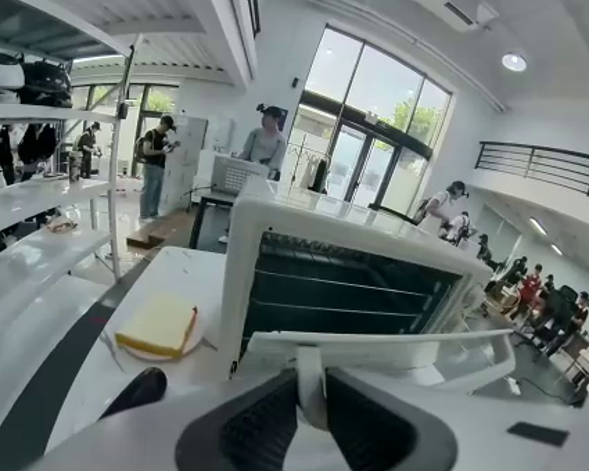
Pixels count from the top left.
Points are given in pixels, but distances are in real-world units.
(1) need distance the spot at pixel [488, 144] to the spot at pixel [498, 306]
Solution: 407 cm
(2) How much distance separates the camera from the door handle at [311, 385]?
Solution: 9 cm
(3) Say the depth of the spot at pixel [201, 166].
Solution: 397 cm
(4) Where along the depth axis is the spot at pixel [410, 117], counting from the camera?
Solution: 424 cm
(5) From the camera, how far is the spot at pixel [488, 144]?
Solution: 389 cm
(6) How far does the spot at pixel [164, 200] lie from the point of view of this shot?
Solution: 392 cm
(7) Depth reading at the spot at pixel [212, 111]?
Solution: 387 cm
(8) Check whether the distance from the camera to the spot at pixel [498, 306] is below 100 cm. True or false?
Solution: false
